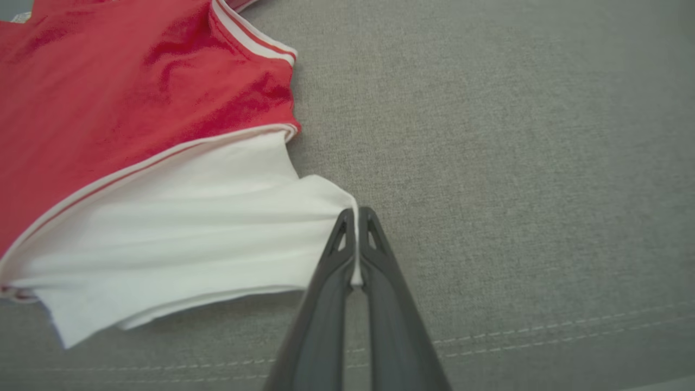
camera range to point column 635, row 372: 0.100 meters
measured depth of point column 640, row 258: 0.117 meters
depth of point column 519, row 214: 0.128 meters
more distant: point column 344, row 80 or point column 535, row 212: Point column 344, row 80
